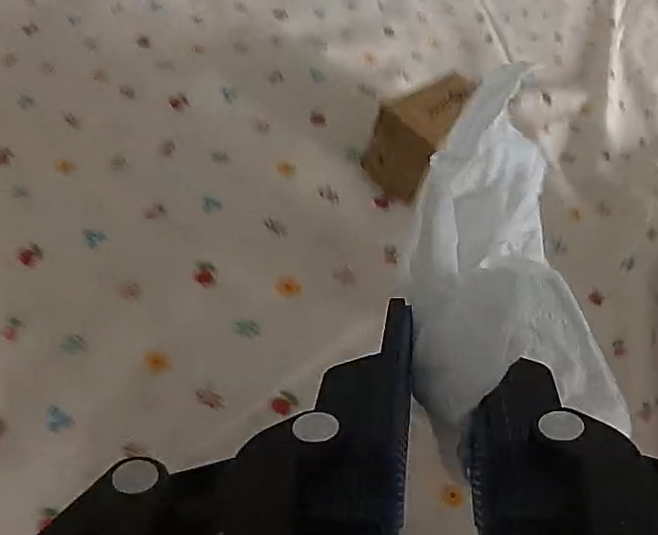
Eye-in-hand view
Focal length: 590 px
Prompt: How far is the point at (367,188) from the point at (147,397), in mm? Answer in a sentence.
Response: A straight line from the point at (367,188) to the point at (147,397) would be 111 millimeters long.

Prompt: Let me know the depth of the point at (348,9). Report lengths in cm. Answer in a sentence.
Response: The range from the camera to the point at (348,9) is 28.6 centimeters.

